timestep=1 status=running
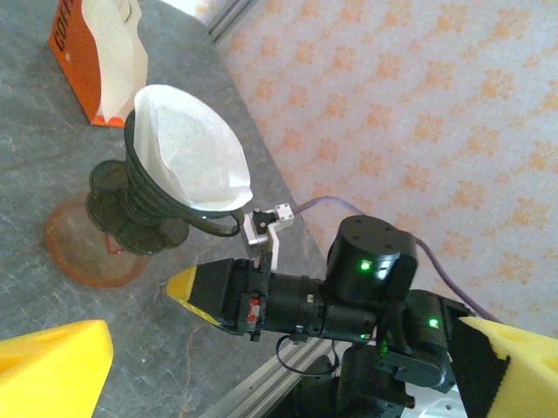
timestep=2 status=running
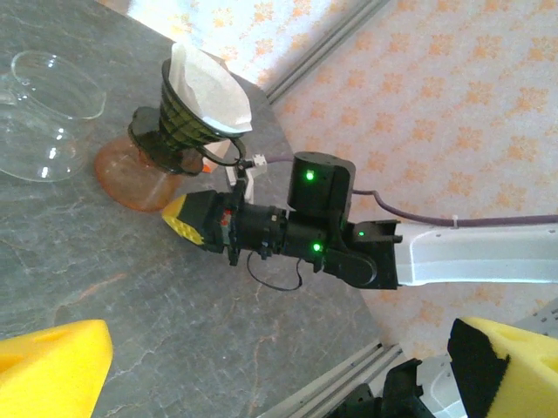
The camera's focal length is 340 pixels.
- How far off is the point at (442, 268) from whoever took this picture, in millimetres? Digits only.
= 340
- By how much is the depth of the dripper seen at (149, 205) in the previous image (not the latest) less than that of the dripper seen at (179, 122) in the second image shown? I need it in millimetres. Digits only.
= 89
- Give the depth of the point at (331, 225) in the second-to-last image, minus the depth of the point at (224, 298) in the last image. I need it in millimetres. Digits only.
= 291
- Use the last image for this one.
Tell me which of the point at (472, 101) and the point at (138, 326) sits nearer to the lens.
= point at (138, 326)
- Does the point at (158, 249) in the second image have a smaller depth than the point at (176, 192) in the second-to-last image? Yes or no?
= No.
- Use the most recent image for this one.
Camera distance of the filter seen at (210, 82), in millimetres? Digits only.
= 338
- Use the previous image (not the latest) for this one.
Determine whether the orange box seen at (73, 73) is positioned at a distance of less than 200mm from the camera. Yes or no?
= No.
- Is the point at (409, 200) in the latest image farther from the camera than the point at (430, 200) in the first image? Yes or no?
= Yes.
